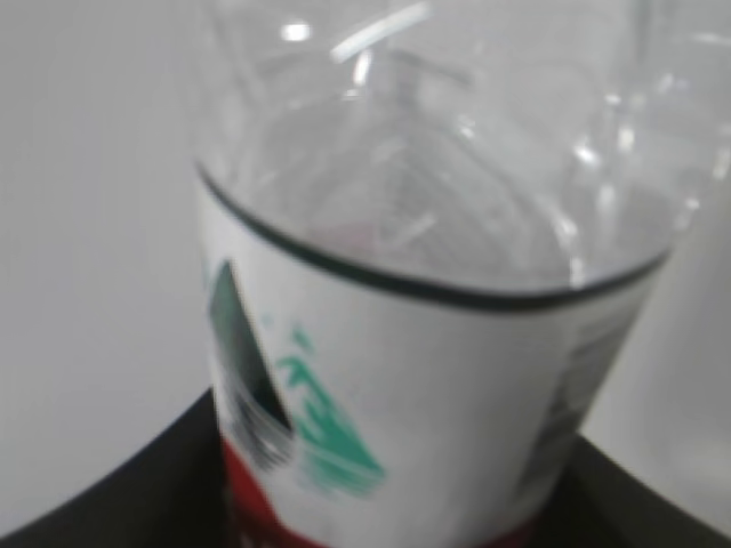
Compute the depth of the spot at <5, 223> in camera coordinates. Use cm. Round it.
26 cm

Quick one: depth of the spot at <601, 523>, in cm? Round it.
7 cm

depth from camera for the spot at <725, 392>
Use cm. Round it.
19 cm

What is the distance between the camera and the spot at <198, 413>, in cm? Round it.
10 cm

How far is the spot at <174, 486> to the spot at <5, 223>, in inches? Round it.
9 in

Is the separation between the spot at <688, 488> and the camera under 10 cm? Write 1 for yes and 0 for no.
0

